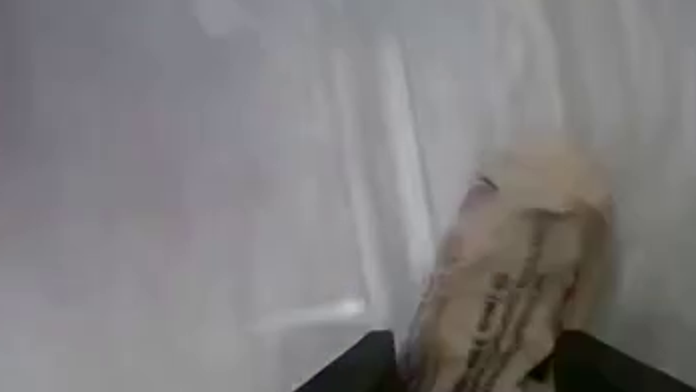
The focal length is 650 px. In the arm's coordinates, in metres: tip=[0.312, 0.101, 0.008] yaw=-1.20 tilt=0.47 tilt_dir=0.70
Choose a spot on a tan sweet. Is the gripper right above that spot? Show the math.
Tan sweet: pixel (507, 289)
Spot straight below the gripper: (485, 366)
Error right in the image ~ 0.004 m
Error up in the image ~ 0.013 m
Image right, in the arm's axes = (cos(yaw), sin(yaw)) = (cos(-1.20), sin(-1.20)) = (0.362, -0.932)
Image up, in the arm's axes = (-sin(yaw), cos(yaw)) = (0.932, 0.362)
Move = error right * image right + error up * image up = 0.004 * (0.362, -0.932) + 0.013 * (0.932, 0.362) = (0.014, 0.001) m
New position = tip + move = (0.312, 0.101) + (0.014, 0.001) = (0.326, 0.102) m
Distance to move = sqrt(0.014**2 + 0.001**2) = 0.014 m
Lined up (within 0.02 m)? 0.014 < 0.02, so yes
